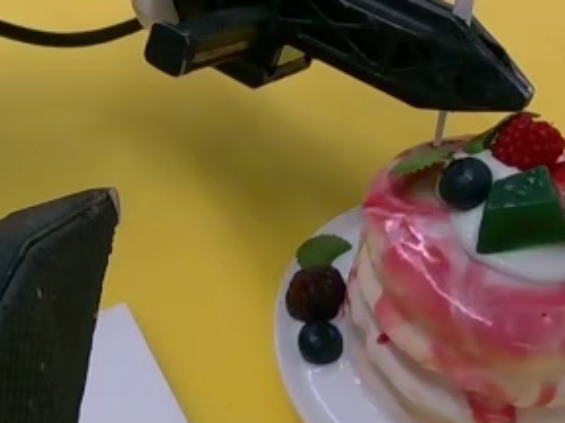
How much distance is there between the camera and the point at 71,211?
91 mm

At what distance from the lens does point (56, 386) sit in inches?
3.27

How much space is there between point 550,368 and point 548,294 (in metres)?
0.019

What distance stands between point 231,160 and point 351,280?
3.84 inches

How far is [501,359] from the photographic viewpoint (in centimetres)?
19.7

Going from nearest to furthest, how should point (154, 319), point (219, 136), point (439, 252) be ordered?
1. point (439, 252)
2. point (154, 319)
3. point (219, 136)

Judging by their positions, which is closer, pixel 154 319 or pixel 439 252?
pixel 439 252

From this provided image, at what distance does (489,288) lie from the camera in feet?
0.642

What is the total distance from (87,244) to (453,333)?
0.422 ft

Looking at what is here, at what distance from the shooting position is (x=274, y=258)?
0.288 metres

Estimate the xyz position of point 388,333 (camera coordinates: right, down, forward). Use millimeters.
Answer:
(30, 34, 220)

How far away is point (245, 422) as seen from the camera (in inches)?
9.65

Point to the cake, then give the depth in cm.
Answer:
(502, 278), 19.5 cm

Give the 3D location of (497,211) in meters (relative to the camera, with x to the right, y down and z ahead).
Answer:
(0.055, 0.000, 0.196)

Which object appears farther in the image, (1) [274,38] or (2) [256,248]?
(2) [256,248]

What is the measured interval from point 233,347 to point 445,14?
12.8 centimetres

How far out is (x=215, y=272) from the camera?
11.12 inches

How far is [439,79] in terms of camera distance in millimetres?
220
